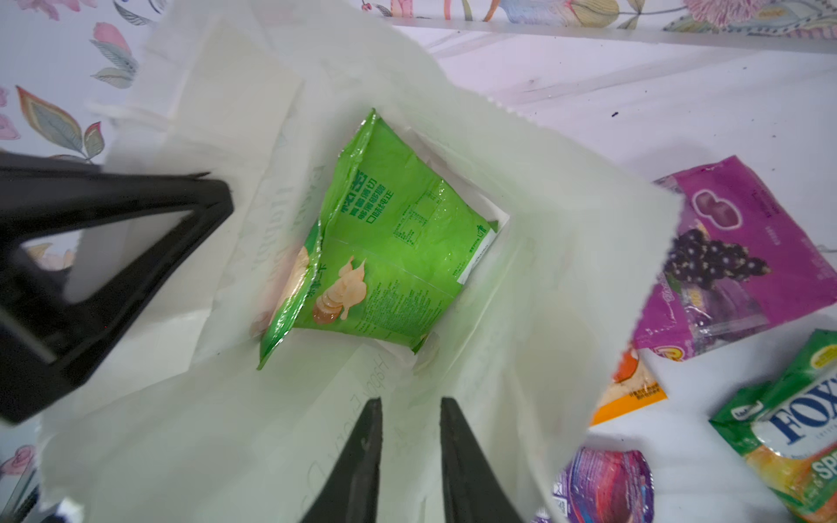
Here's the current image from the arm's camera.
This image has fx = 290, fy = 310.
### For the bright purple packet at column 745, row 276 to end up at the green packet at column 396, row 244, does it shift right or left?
left

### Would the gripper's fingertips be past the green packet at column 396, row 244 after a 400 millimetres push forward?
yes

